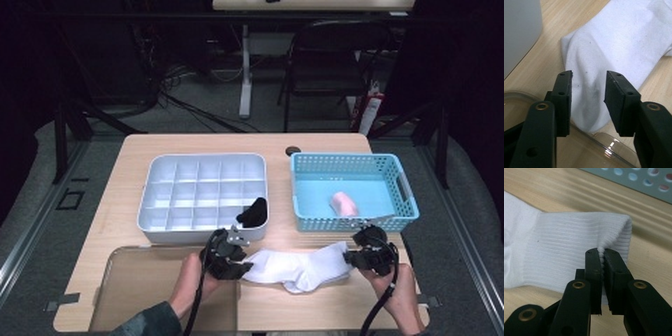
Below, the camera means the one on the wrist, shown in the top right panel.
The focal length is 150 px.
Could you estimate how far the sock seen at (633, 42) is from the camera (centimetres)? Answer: Around 15.5 cm.
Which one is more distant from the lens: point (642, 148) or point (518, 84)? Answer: The farther one is point (518, 84).
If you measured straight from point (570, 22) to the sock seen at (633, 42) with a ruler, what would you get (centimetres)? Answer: About 7.1 cm apart.
